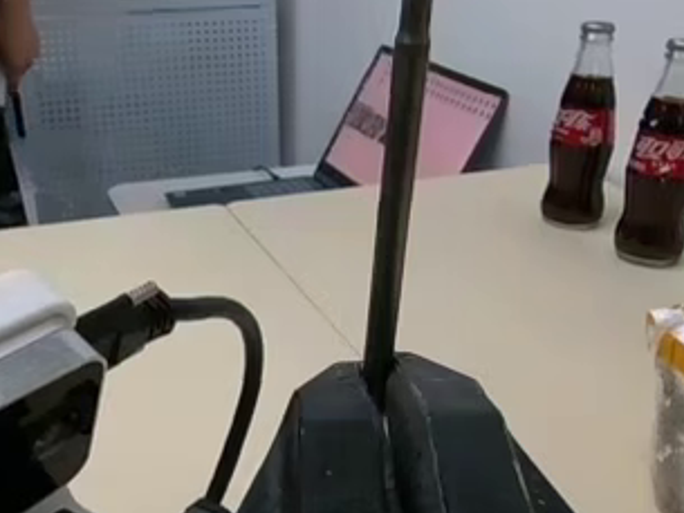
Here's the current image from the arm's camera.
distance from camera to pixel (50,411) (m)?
about 0.161 meters
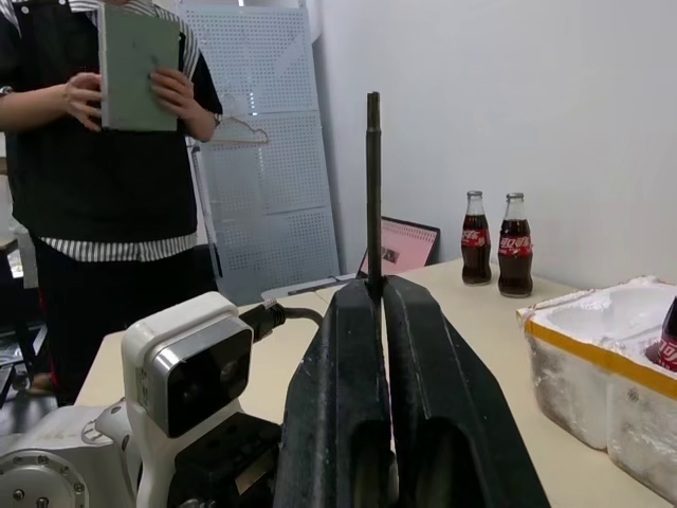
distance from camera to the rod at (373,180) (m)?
about 0.100 meters
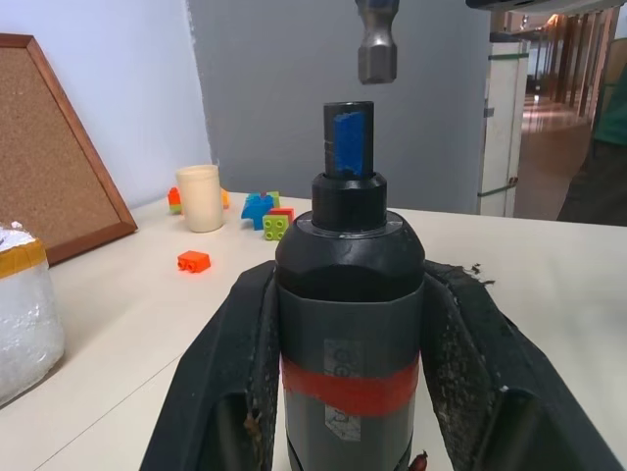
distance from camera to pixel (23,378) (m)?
about 0.260 meters
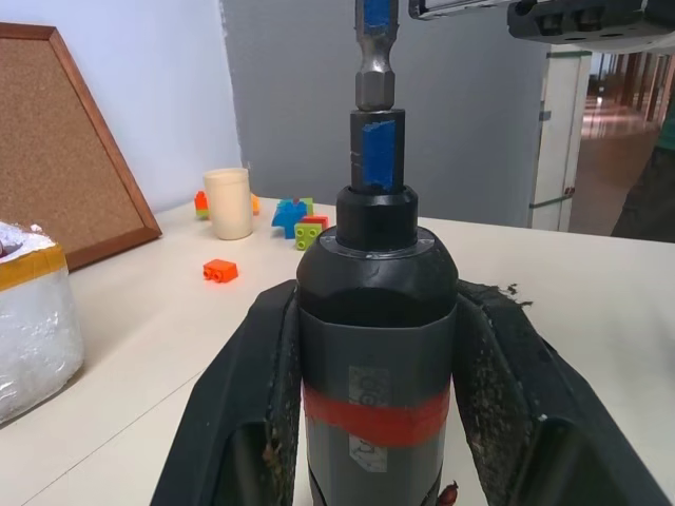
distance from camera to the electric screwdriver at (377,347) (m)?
about 0.076 meters
